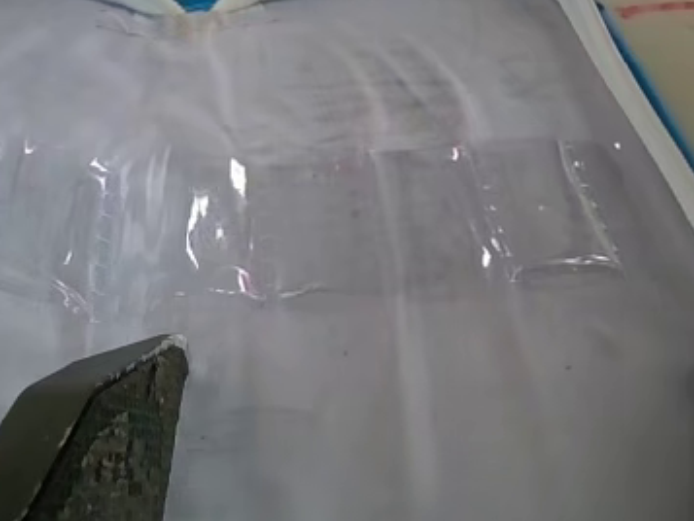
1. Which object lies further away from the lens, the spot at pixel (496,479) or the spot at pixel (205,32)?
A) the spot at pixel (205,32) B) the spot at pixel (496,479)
A)
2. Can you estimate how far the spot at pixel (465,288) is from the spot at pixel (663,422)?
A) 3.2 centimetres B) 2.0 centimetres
A)
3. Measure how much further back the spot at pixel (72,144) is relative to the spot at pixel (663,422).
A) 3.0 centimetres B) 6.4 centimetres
A)
